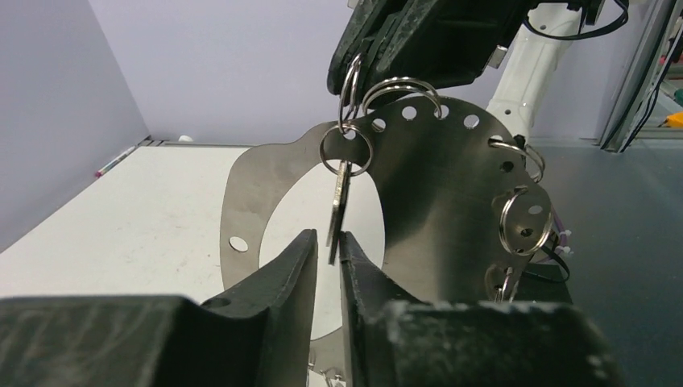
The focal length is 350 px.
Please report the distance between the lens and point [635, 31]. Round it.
approx. 0.55m
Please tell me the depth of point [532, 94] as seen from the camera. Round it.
approx. 0.40m
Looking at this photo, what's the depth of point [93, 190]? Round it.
approx. 0.69m
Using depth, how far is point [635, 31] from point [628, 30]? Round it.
approx. 0.01m
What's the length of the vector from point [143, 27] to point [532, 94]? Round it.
approx. 0.76m
